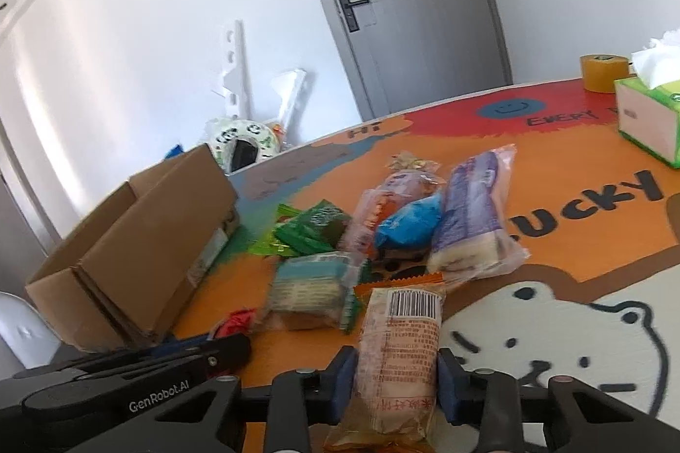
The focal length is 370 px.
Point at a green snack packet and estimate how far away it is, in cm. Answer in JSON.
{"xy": [317, 229], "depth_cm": 25.2}
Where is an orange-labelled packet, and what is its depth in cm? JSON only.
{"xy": [388, 416], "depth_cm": 11.6}
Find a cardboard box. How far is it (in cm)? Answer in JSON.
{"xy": [116, 284], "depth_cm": 20.7}
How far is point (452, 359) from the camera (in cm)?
12.0
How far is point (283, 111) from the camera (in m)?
1.652
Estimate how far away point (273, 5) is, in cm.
139.6
